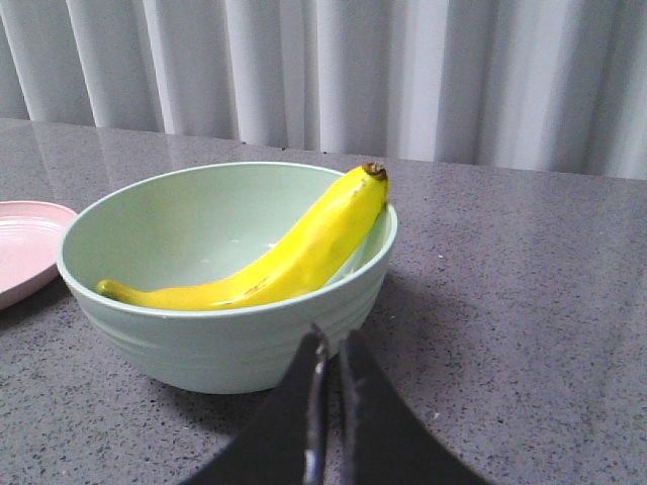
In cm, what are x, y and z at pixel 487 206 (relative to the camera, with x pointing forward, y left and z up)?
(53.4, -17.2, 2.7)

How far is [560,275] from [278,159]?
398 millimetres

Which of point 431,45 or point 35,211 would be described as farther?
point 431,45

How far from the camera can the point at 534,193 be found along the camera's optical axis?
1.856 feet

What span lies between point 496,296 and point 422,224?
0.131 meters

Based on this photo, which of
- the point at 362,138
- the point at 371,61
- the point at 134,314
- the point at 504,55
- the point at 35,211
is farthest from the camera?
the point at 362,138

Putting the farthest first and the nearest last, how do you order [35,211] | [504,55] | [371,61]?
[371,61] > [504,55] > [35,211]

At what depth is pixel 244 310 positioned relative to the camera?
0.220 meters

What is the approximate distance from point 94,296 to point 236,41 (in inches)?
22.06

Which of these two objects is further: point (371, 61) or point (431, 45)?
point (371, 61)

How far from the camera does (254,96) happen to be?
2.423ft

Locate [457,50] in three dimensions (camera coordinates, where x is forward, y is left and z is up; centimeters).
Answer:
(60.8, -15.9, 22.2)

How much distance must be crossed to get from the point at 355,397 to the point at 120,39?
849 mm

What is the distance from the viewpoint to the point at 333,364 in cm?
9.4

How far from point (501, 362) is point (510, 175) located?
1.145 ft

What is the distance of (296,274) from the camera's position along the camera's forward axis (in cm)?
31.4

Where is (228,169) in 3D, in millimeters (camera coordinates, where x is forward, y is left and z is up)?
(382, 76, 48)

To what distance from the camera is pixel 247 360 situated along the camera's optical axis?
0.240 m

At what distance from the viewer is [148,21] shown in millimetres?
731

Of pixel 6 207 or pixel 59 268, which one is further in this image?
pixel 6 207

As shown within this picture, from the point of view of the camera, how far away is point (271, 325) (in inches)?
8.98

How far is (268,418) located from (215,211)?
32.0 centimetres

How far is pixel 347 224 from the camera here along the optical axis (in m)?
0.306
